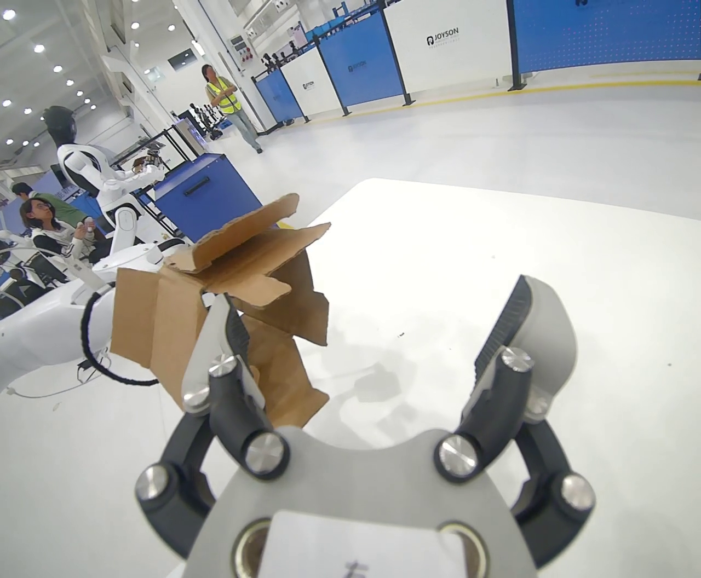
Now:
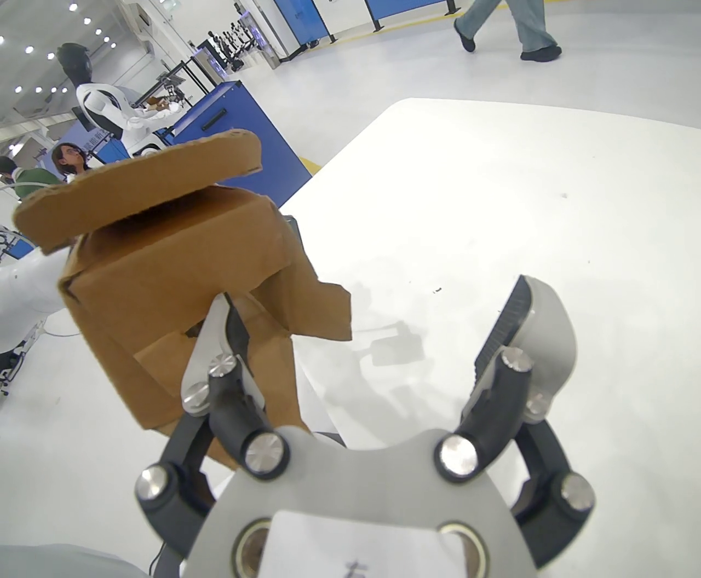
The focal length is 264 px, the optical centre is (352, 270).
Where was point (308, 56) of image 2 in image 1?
[284, 132]
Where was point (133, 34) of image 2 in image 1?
[114, 98]
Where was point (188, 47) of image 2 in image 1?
[169, 116]
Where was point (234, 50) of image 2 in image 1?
[214, 121]
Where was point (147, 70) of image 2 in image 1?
[125, 132]
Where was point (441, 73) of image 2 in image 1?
[400, 152]
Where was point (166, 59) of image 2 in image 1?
[145, 124]
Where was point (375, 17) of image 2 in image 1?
[344, 104]
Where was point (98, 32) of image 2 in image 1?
[80, 93]
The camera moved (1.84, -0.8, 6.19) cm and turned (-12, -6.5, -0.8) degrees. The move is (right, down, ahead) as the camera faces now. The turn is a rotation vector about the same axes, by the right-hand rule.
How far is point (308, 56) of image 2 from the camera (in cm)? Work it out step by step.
Match in image 1: (284, 132)
Lens distortion: small
With the camera's turn undone = (284, 132) rotated by (12, 6.5, 0.8) degrees = (310, 55)
Parallax in x = 310 − 308 = 2 px, too small to triangulate
Depth ≈ 470.8 cm
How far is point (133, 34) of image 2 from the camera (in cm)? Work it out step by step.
Match in image 1: (114, 98)
Lens distortion: too large to triangulate
Depth ≈ 430.9 cm
